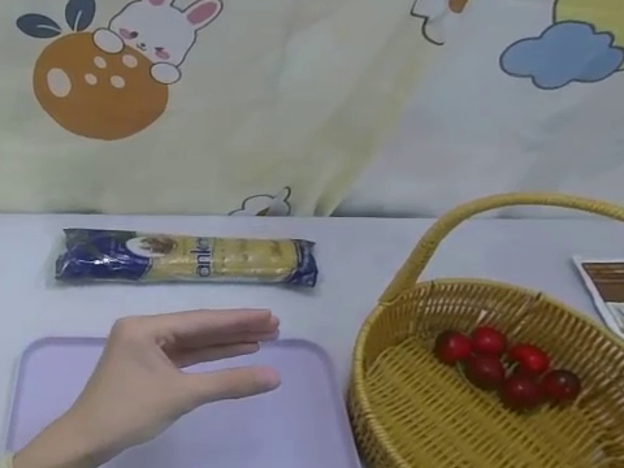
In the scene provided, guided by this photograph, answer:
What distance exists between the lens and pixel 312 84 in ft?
2.005

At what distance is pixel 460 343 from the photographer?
65.2 cm

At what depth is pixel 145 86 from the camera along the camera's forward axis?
0.536 metres

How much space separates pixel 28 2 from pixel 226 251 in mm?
345

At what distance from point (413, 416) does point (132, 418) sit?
316 mm

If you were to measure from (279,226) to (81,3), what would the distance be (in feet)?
1.236

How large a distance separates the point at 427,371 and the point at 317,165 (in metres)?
0.263

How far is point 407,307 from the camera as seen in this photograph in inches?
25.00

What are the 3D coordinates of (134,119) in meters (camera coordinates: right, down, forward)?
(-0.171, -0.126, 0.573)

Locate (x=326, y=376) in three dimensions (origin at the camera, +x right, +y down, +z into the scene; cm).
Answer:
(1.1, 15.1, 61.7)

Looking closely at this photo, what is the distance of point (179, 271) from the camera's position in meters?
0.643

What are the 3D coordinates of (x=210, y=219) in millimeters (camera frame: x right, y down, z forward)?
(-122, -19, 740)

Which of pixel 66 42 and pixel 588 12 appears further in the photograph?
pixel 588 12

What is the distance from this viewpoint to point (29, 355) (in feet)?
1.781

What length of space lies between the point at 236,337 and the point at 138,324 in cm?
7.5

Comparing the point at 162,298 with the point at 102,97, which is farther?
the point at 162,298

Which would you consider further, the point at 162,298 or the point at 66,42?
the point at 162,298

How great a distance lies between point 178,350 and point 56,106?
31.0cm

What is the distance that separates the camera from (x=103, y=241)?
0.625m

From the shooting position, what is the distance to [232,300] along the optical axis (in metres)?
0.658

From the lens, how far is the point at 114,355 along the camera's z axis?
373mm
